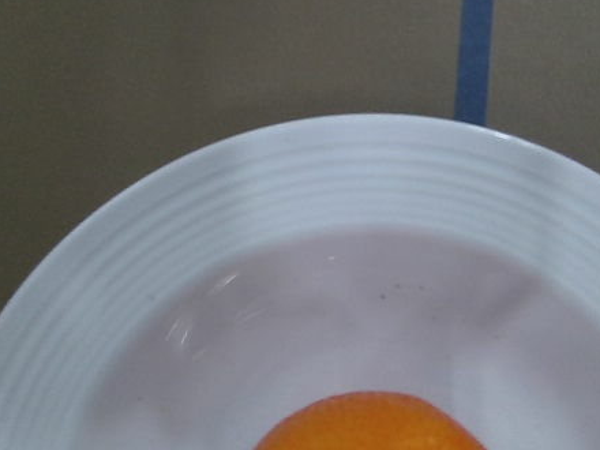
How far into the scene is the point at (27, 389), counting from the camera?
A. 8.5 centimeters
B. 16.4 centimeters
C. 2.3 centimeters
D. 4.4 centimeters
B

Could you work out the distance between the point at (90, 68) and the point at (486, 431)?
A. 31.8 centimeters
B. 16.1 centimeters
B

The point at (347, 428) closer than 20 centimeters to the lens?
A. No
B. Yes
B

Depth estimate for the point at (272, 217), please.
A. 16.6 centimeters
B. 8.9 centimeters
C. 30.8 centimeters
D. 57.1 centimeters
A

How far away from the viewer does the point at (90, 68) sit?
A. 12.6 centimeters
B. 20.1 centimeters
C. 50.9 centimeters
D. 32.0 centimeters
B

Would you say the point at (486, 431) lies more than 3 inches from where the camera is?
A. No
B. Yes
B

